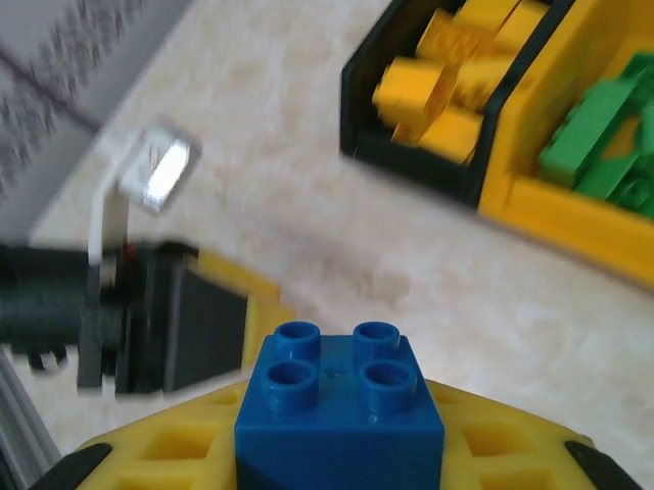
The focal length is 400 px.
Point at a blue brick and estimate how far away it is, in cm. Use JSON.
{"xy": [339, 413], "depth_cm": 5.9}
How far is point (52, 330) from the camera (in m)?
0.193
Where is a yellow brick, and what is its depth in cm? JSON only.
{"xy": [451, 137], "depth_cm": 27.2}
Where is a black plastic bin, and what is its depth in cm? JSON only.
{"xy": [395, 35], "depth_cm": 29.2}
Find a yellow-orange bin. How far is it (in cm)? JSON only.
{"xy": [600, 33], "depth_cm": 23.4}
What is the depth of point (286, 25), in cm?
47.6
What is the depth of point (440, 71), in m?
0.273
